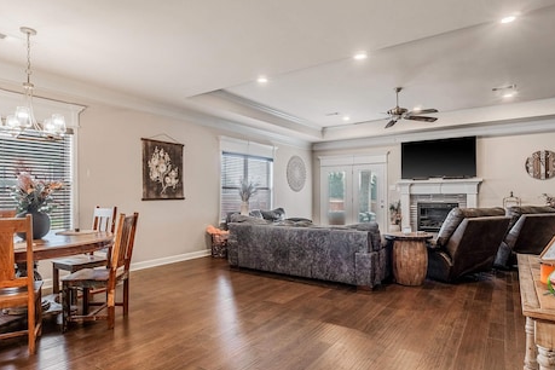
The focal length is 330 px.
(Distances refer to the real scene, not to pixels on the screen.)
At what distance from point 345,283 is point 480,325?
161cm

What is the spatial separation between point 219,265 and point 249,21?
3.71m

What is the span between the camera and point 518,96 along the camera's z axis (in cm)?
599

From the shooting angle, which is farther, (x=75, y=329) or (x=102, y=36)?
(x=102, y=36)

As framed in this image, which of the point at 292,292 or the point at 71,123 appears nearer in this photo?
the point at 292,292

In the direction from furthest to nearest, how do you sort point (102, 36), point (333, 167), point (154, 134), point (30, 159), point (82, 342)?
point (333, 167)
point (154, 134)
point (30, 159)
point (102, 36)
point (82, 342)

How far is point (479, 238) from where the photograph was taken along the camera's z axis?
4111 millimetres

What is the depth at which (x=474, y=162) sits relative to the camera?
7215mm

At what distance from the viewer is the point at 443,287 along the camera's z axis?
406 cm

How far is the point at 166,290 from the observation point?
3.97 m

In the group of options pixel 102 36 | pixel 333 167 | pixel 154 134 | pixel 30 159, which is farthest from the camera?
pixel 333 167

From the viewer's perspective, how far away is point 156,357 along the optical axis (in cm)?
232

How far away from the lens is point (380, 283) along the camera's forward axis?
408cm

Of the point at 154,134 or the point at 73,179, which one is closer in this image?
the point at 73,179

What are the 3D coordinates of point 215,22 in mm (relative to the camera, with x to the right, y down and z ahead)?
(-560, -1460, 3159)

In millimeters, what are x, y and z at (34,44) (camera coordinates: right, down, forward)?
(-2467, -1412, 3525)

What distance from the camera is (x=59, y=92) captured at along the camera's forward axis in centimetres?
452

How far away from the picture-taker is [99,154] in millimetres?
4869

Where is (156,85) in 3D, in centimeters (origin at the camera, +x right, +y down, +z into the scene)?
(-169, -137, 479)

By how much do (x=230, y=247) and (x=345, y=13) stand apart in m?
3.51

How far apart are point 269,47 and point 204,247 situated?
13.0 ft

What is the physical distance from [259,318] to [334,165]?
6678mm

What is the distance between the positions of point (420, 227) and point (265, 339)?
6243 mm
